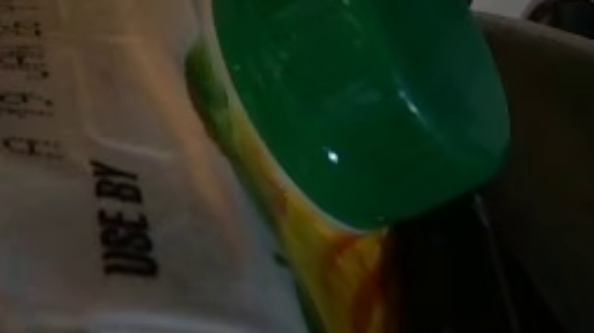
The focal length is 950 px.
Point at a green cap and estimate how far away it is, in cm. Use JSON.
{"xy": [359, 64], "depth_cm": 6.6}
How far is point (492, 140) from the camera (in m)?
0.069
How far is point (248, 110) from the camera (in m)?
0.070
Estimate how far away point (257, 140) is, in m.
0.070
